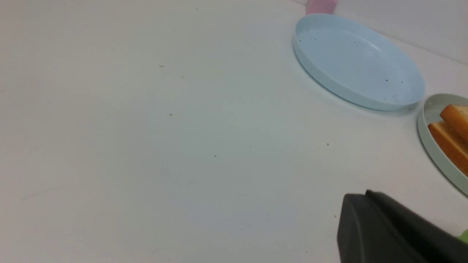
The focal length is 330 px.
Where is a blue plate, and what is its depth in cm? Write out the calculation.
Position in the image: (357, 62)
Opposite edges: (294, 31), (422, 98)
Span in pixels = √((422 - 294)² + (98 - 31)²) = 144 px
Physical span ≈ 18.3 cm
Distance from the camera = focal length · physical span / span in pixels = 330 · 18.3 / 144 = 41.9 cm
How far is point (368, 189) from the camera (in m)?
0.302
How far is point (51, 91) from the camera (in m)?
0.265
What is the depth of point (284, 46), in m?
0.432
